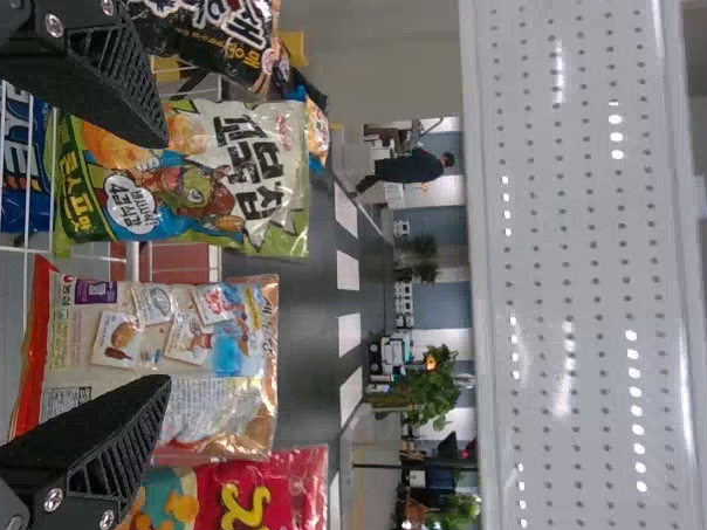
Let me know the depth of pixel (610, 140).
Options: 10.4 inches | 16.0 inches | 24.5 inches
16.0 inches
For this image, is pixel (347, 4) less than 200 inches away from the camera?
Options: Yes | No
Yes
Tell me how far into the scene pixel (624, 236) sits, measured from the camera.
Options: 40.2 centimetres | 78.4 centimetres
40.2 centimetres
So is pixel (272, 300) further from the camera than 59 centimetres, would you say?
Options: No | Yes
No
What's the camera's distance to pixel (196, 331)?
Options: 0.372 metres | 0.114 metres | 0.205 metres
0.372 metres
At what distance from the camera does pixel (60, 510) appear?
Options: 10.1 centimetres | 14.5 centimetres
10.1 centimetres
